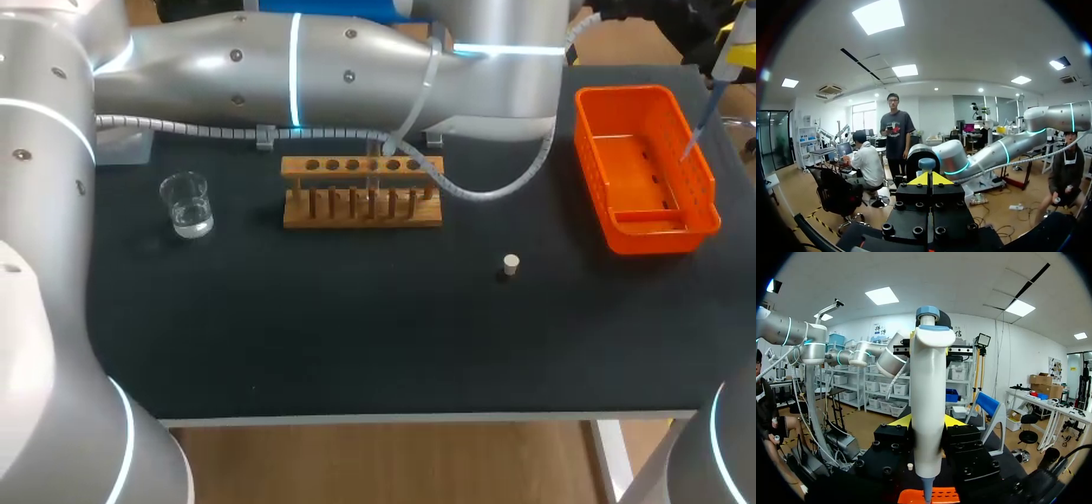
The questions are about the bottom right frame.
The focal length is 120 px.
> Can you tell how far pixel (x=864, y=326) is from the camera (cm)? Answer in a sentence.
The distance between the lens and pixel (x=864, y=326) is 295.8 centimetres.
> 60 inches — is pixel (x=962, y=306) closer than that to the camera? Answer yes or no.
No
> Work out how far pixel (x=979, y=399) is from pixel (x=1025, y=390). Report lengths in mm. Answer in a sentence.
Pixel (x=979, y=399) and pixel (x=1025, y=390) are 2029 millimetres apart.
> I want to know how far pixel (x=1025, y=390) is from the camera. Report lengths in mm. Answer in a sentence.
From the viewpoint of this photo, pixel (x=1025, y=390) is 1661 millimetres away.
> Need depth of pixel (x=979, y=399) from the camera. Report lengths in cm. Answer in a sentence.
The depth of pixel (x=979, y=399) is 60.4 centimetres.
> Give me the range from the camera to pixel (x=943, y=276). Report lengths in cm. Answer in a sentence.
Pixel (x=943, y=276) appears at a camera distance of 131.1 centimetres.
